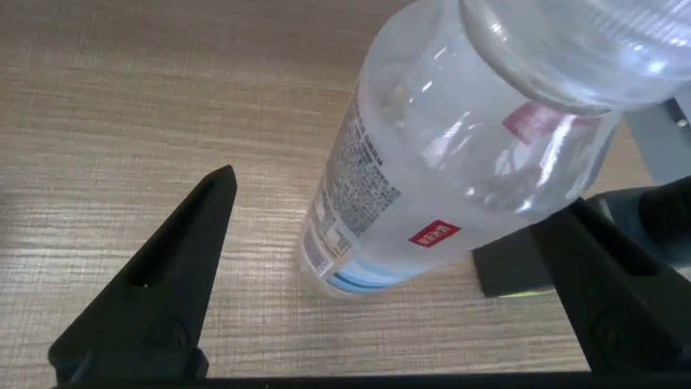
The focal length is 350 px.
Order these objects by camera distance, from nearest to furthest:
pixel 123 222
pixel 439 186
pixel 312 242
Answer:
pixel 439 186 → pixel 312 242 → pixel 123 222

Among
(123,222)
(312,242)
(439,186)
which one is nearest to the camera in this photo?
(439,186)

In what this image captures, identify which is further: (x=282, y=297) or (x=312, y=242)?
(x=282, y=297)

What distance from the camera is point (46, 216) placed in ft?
0.640

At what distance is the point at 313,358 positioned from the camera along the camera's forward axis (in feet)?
0.668

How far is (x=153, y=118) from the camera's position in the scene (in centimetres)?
23.4

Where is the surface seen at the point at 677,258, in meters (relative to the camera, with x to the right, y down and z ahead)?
(0.135, 0.027, 0.141)

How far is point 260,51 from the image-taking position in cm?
28.1

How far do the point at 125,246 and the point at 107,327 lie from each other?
0.515 feet

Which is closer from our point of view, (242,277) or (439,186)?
(439,186)

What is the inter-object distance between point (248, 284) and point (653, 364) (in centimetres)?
18.5

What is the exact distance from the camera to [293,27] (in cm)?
30.1

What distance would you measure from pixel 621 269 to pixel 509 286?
0.466 ft

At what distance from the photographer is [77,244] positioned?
195 millimetres

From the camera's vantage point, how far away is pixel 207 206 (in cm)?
9.9

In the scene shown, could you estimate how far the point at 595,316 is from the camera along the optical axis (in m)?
0.081

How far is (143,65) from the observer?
24.8cm

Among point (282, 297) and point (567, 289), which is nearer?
point (567, 289)

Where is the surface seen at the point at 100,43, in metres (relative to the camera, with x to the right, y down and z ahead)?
(-0.172, -0.106, 0.246)

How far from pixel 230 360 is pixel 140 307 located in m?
0.142

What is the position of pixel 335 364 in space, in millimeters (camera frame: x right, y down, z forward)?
(-5, 100, 205)

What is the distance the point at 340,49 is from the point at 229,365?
252 millimetres
